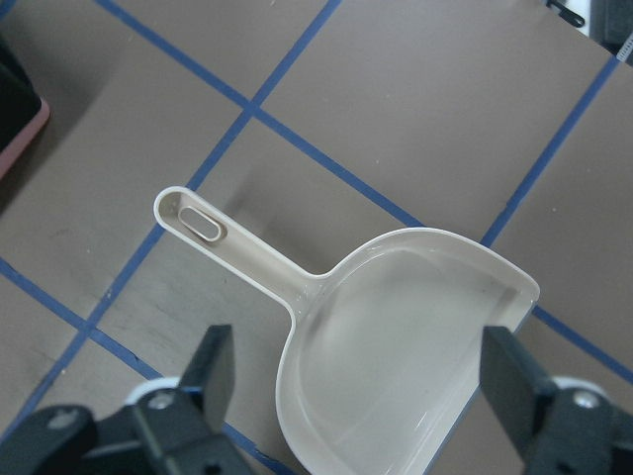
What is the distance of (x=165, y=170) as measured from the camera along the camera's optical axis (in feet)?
1.339

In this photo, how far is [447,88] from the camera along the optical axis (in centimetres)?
42.9

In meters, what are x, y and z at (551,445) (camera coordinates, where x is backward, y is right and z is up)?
(-0.097, 0.049, -0.045)

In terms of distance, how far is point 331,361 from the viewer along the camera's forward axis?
0.394 meters

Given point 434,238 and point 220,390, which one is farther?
point 434,238

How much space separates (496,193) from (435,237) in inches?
2.96

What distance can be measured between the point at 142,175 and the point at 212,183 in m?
0.062

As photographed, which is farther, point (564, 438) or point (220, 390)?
point (220, 390)

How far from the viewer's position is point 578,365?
394mm

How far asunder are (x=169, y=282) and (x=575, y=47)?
1.444ft

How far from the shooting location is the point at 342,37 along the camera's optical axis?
0.433m

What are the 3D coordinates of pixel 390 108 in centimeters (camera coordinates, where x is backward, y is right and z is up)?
(-42.3, 6.4, 11.8)

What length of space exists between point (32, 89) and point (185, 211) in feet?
0.567

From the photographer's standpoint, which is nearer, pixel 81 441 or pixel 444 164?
pixel 81 441

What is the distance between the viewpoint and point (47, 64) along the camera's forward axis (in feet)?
1.395

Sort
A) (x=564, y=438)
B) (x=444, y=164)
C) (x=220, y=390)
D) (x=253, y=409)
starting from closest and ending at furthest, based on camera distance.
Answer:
(x=564, y=438), (x=220, y=390), (x=253, y=409), (x=444, y=164)

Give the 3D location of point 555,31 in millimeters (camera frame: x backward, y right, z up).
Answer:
(-443, 228, 199)

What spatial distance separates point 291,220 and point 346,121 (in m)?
0.105

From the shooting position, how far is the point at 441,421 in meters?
0.380

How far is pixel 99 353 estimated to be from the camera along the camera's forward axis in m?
0.385

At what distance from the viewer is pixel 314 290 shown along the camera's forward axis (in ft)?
1.303

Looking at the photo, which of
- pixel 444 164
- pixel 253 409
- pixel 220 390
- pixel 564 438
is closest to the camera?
pixel 564 438

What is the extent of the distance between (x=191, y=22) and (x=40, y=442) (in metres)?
0.426
